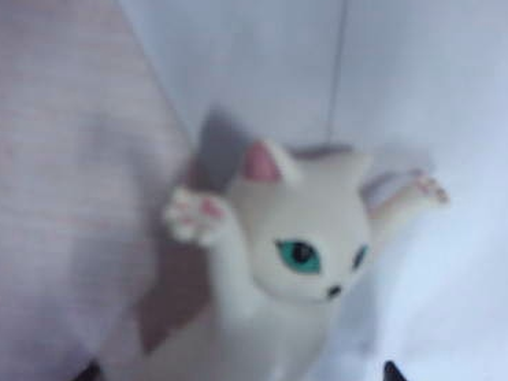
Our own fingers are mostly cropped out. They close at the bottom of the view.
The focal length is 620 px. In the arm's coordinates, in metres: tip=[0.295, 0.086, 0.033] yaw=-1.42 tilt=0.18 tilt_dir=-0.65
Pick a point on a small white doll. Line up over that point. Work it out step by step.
Small white doll: at (292, 235)
Spot straight below the gripper: (246, 372)
Error right in the picture ~ 0.006 m
Error up in the picture ~ 0.032 m
Picture right, in the arm's axes = (cos(yaw), sin(yaw)) = (cos(-1.42), sin(-1.42)) = (0.150, -0.989)
Picture up, in the arm's axes = (-sin(yaw), cos(yaw)) = (0.989, 0.150)
Move = error right * picture right + error up * picture up = 0.006 * (0.150, -0.989) + 0.032 * (0.989, 0.150) = (0.033, -0.001) m
Target = tip + move = (0.295, 0.086) + (0.033, -0.001) = (0.328, 0.085) m
Length of the move = sqrt(0.033**2 + (-0.001)**2) = 0.033 m
Lined up to begin with (within 0.02 m)? 0.033 >= 0.02, so no
